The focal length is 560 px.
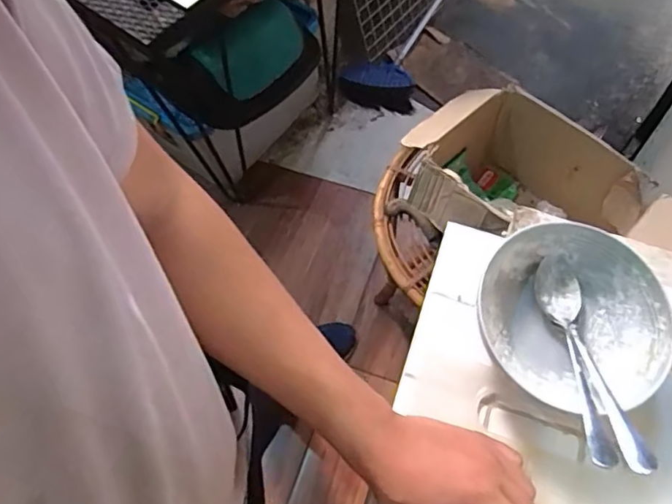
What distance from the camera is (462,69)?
180.3 cm

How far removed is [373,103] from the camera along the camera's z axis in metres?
1.739

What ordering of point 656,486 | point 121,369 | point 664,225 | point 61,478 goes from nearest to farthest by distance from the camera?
point 61,478 < point 121,369 < point 656,486 < point 664,225

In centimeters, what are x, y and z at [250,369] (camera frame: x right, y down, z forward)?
(-6.1, 8.5, 44.5)

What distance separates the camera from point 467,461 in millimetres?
435

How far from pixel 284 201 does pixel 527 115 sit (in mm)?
847

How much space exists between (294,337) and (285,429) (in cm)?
99.5

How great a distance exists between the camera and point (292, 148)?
1.691m

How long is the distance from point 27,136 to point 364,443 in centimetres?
31.5

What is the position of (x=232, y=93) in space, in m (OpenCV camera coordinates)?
(-0.236, -0.380, 1.310)

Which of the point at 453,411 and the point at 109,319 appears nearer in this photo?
the point at 109,319

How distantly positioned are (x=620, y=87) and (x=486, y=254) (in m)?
1.528

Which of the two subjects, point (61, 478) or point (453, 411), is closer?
point (61, 478)

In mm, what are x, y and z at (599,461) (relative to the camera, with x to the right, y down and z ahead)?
(193, 149, 411)

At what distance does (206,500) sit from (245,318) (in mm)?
122

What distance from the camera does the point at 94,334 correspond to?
271 millimetres

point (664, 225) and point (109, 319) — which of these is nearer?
point (109, 319)

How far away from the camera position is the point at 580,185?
972 mm

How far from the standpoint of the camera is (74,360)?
0.853 ft

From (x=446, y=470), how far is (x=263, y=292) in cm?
18.9

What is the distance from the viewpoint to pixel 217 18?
1.225 metres

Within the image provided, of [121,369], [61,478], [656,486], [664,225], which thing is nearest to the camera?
[61,478]

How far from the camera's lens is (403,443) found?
447 mm
